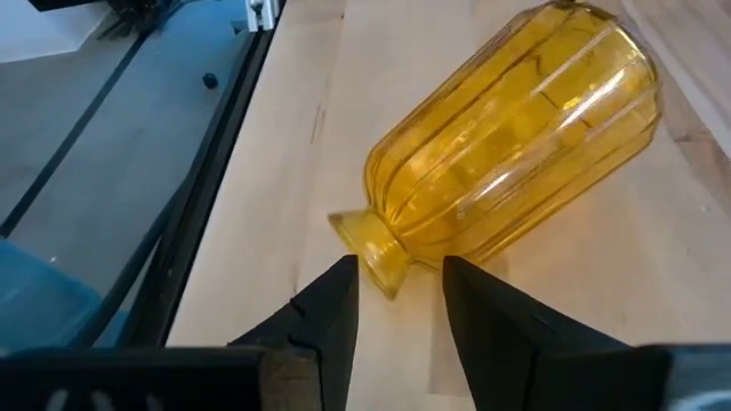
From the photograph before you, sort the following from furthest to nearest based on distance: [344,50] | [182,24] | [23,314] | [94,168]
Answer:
[182,24] > [94,168] > [23,314] > [344,50]

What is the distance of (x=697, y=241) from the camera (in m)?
0.135

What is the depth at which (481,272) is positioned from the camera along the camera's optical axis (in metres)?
0.091

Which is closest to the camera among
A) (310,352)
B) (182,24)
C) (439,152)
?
(310,352)

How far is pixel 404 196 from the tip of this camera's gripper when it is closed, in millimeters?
22

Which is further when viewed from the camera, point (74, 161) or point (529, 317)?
point (74, 161)

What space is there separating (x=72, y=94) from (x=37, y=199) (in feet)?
2.637

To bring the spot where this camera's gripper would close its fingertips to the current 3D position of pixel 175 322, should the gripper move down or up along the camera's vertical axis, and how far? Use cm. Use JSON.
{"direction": "down", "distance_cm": 2.9}

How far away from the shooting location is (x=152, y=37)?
2.280m

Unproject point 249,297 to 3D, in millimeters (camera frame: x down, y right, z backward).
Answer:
(38, -51, -154)

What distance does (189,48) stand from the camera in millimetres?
2100

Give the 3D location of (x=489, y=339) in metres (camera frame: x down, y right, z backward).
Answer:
(0.028, 0.025, -0.079)

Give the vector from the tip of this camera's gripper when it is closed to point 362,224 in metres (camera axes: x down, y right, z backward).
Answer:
(-0.013, -0.014, -0.005)

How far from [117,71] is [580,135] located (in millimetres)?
2616

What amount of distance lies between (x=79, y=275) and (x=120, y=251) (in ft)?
0.493

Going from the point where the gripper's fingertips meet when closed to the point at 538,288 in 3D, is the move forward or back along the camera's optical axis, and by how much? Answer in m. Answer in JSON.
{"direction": "forward", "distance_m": 0.026}

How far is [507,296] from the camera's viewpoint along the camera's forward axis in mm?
78

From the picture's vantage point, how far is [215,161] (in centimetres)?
20.7

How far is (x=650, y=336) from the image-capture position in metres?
0.120

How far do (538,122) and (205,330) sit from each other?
0.143 metres

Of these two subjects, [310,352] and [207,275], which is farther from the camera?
[207,275]

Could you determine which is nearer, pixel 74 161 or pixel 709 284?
pixel 709 284

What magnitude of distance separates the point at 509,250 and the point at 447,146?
59mm

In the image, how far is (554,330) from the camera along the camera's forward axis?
2.47 inches

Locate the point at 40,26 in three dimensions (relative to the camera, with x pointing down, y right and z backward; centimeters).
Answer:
(-106.6, -196.8, -218.2)

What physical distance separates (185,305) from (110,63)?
8.691ft

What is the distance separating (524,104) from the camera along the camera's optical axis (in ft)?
0.352
